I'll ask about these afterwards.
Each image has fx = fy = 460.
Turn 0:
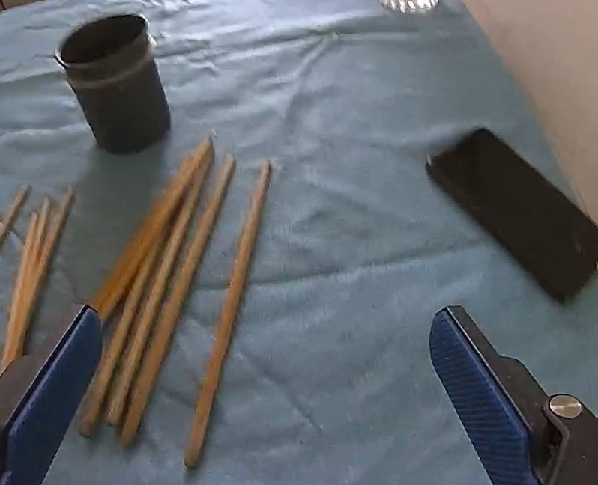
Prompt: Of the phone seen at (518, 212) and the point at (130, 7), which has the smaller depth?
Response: phone seen at (518, 212)

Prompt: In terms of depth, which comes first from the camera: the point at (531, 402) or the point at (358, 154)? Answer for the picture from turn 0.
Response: point at (531, 402)

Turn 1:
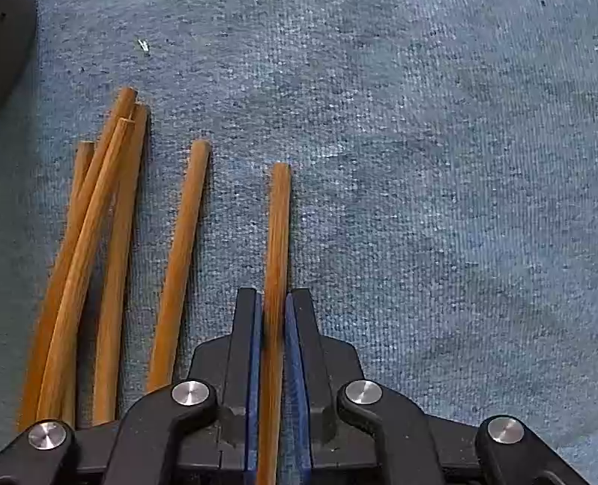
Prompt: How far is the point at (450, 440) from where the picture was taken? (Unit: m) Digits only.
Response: 0.074

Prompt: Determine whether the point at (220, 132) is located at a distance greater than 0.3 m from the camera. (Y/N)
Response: N.

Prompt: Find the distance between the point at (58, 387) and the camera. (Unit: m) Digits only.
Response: 0.125

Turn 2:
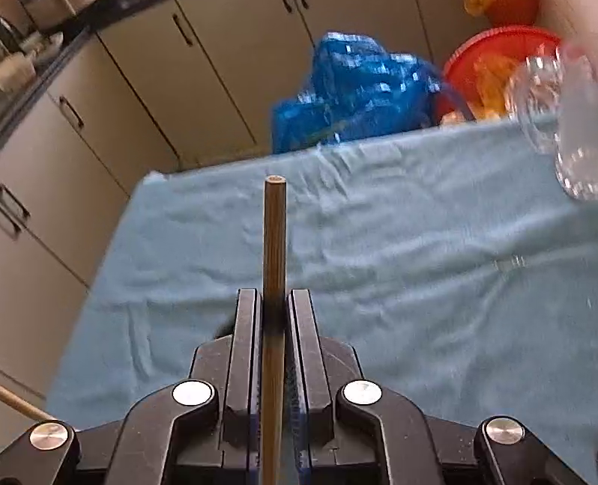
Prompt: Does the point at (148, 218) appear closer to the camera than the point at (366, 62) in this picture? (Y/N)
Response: Y.

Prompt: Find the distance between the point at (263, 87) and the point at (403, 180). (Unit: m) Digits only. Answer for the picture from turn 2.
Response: 1.183

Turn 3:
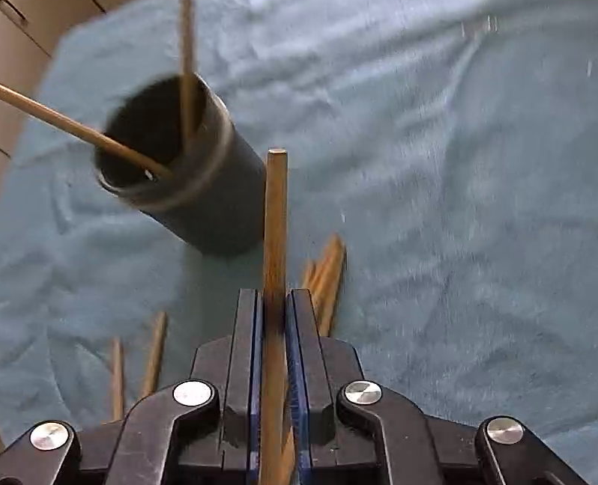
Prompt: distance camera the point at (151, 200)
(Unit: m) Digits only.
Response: 0.237

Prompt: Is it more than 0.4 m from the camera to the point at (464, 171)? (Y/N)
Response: N.

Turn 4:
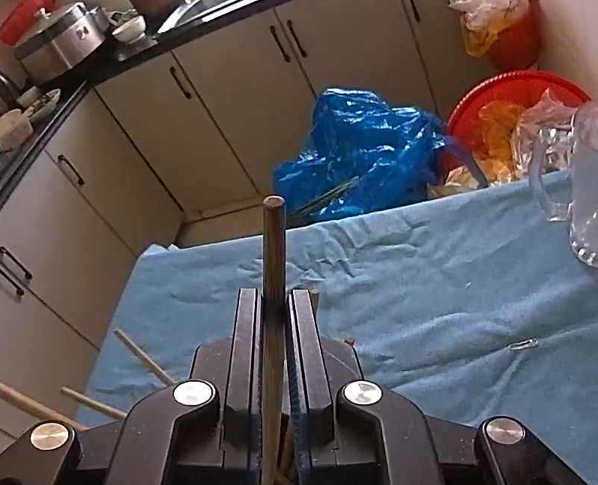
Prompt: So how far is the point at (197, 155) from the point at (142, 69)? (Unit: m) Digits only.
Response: 0.403

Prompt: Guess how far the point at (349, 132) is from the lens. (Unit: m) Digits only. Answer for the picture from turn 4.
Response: 0.873

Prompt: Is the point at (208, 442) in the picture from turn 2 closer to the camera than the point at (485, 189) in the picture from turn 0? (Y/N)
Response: Y.

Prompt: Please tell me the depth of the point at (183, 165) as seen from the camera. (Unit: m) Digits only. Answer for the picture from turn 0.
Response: 0.365

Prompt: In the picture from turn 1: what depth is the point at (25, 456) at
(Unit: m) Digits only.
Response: 0.059

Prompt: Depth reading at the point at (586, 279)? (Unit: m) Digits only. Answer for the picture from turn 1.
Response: 0.124

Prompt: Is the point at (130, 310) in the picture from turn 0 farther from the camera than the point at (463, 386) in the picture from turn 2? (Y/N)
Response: N.

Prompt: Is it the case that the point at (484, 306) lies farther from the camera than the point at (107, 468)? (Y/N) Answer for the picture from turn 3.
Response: Y.

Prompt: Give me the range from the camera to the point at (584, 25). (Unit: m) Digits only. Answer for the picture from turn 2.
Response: 0.745

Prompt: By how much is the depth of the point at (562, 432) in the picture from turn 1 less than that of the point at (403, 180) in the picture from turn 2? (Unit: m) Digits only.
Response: 0.398

